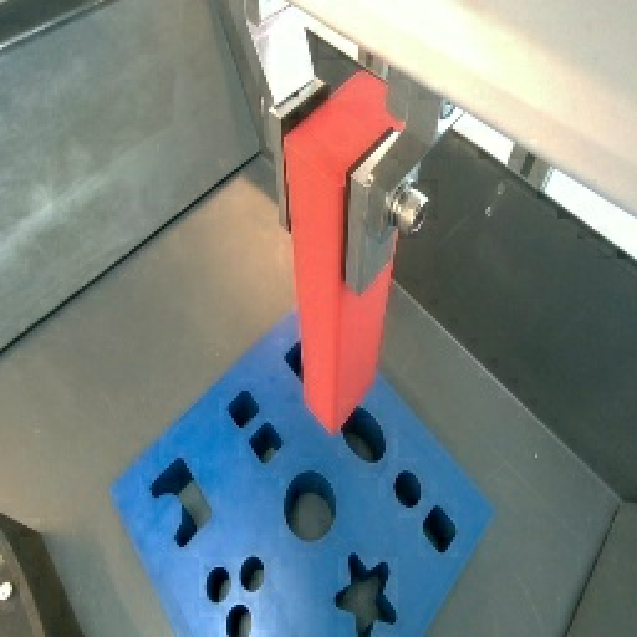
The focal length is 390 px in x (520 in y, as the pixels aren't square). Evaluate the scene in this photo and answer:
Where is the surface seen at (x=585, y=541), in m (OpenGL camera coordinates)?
(0.256, -0.156, -0.358)

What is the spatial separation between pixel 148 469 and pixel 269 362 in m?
0.128

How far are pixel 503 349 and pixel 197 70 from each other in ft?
1.500

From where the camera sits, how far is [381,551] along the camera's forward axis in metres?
0.307

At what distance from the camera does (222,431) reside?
34.8 cm

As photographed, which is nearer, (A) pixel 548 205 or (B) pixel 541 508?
(A) pixel 548 205

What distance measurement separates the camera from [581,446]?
1.266 ft

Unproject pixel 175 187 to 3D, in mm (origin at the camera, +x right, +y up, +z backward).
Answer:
(-183, 132, -521)

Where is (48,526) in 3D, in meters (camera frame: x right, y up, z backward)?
(-0.246, -0.146, -0.359)

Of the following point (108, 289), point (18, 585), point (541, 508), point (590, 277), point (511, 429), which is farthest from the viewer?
point (108, 289)

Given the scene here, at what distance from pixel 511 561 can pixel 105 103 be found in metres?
0.562

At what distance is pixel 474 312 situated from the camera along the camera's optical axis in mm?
423

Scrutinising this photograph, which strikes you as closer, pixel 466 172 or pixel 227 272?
pixel 466 172

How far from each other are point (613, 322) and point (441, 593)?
223 millimetres

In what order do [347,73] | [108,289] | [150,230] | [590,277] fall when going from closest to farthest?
[590,277] → [347,73] → [108,289] → [150,230]

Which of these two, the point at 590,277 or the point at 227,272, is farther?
the point at 227,272

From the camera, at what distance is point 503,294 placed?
0.390 meters

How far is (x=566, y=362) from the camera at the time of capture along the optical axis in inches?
14.46

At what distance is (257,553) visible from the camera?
1.003 feet

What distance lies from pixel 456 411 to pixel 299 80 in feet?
1.161

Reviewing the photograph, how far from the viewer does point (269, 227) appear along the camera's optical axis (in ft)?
1.717

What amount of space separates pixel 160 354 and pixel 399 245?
0.293 metres

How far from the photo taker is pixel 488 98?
0.069 meters
